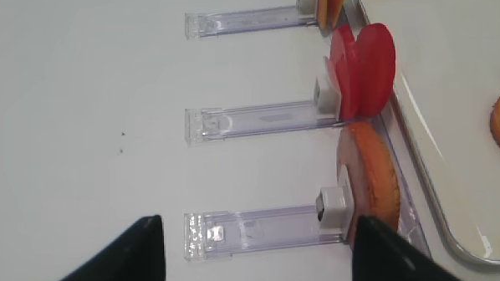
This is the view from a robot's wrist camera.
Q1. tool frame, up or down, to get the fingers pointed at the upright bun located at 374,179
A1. down

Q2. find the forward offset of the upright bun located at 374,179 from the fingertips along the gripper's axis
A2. 11.6 cm

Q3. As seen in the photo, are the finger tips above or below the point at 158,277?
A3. above

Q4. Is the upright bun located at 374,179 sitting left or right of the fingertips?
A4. right

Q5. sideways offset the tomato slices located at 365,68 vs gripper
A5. right 9.0 cm

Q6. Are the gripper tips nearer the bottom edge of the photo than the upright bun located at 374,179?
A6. yes

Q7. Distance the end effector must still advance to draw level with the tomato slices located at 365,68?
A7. 22.6 cm

